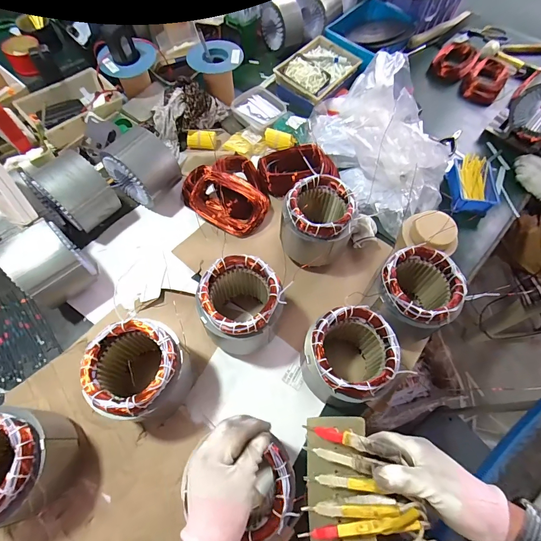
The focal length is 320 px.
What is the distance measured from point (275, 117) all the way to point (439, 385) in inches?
45.78

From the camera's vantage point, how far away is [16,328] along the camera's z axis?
0.689 metres

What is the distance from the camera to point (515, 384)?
155.1 cm

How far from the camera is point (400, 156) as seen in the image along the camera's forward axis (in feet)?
2.477

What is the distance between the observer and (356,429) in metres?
0.409

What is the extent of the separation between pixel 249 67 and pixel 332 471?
3.937ft

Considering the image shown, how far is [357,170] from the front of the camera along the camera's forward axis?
34.53 inches

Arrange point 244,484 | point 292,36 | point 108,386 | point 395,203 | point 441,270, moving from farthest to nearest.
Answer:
point 292,36
point 395,203
point 441,270
point 108,386
point 244,484

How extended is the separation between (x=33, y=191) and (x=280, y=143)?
619 mm

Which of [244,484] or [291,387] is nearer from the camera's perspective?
[244,484]

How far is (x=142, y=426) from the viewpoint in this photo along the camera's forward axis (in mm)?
605

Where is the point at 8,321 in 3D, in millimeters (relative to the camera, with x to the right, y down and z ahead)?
(-566, 110, 696)

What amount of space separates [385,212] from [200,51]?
0.678m

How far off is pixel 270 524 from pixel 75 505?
36.0cm

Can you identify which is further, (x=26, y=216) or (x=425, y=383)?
(x=425, y=383)

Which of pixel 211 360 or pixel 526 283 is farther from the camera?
pixel 526 283

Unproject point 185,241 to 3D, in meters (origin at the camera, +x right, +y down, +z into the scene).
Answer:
(-0.209, -0.071, 0.795)

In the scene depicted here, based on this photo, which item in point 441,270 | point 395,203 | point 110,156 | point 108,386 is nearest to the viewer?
point 108,386

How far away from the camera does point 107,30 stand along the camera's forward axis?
0.817 metres

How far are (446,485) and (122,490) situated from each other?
1.704 feet

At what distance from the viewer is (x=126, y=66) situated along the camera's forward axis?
89.3cm

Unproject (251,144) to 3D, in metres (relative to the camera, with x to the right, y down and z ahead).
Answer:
(-0.056, -0.365, 0.929)

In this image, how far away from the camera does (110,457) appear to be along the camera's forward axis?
0.581 metres
